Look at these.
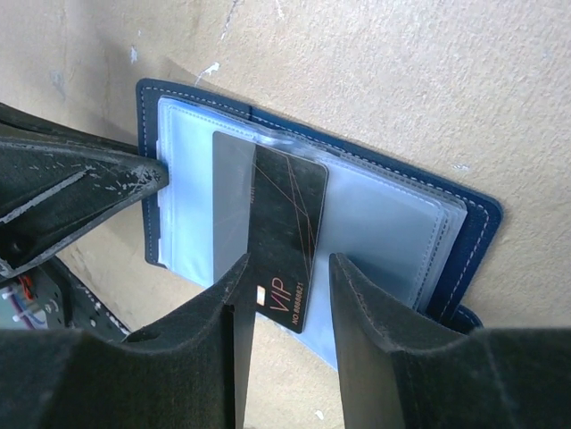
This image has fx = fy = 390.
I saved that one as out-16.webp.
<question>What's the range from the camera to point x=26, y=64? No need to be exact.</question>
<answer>260 millimetres.</answer>
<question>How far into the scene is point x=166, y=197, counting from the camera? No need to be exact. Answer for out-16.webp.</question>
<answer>198 millimetres.</answer>
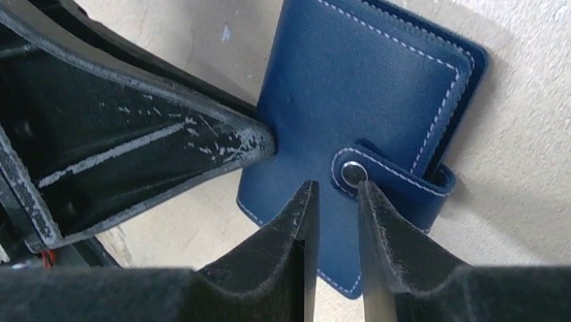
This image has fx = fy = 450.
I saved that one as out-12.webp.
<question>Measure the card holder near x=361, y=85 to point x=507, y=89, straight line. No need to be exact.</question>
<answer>46 millimetres.</answer>
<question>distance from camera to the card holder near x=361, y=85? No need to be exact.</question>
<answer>146 millimetres.</answer>
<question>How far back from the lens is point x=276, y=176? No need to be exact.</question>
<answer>184 millimetres.</answer>
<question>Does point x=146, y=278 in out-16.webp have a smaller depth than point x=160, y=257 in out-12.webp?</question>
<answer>Yes.</answer>
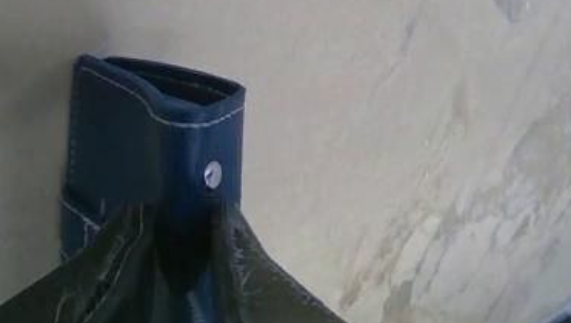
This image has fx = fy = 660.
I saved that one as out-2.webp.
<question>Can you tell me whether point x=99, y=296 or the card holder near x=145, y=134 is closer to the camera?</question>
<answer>Point x=99, y=296.</answer>
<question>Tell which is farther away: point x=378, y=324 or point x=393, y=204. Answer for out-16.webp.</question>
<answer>Point x=393, y=204.</answer>
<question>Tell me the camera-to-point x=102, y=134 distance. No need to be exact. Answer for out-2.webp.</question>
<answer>161 millimetres.</answer>
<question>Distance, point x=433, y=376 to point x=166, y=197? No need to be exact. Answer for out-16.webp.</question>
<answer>174 millimetres.</answer>
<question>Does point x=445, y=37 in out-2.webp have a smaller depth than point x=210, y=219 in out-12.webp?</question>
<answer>No.</answer>
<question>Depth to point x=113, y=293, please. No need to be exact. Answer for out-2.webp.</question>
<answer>90 millimetres.</answer>
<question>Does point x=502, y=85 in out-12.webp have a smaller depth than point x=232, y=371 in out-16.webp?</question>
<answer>No.</answer>
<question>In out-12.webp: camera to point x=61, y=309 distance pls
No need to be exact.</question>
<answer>35 millimetres.</answer>
